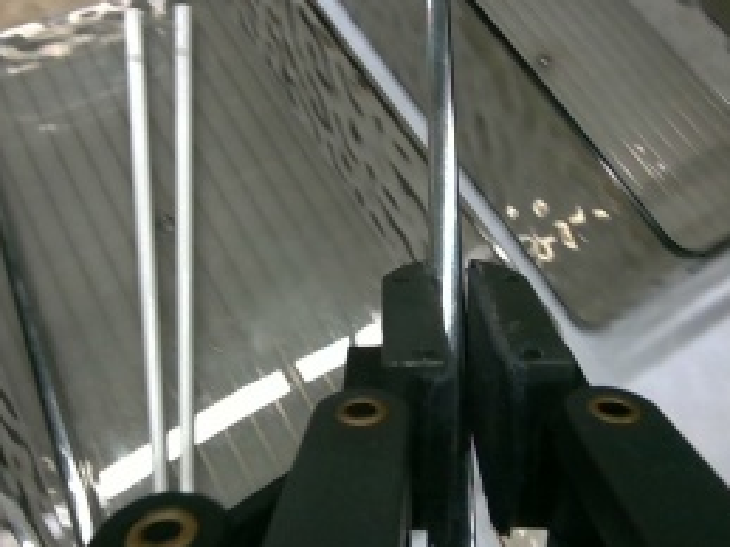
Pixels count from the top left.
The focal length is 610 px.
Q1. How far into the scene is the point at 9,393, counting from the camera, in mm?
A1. Around 222 millimetres.

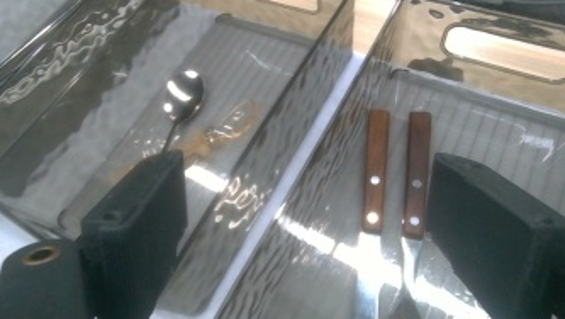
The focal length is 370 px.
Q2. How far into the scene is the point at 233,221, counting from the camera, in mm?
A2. Around 234 millimetres.

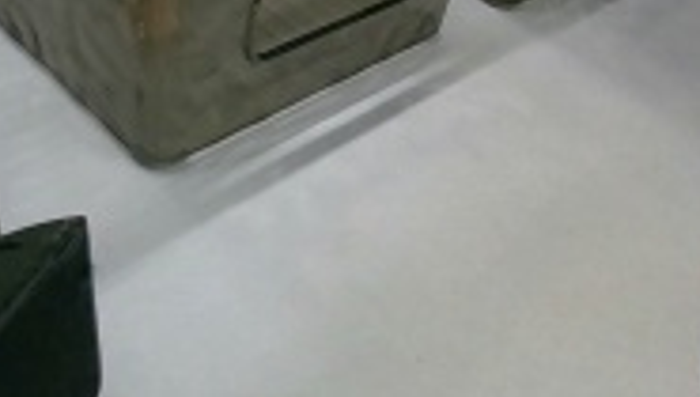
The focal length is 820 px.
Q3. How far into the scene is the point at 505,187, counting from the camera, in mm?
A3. Around 292 millimetres.

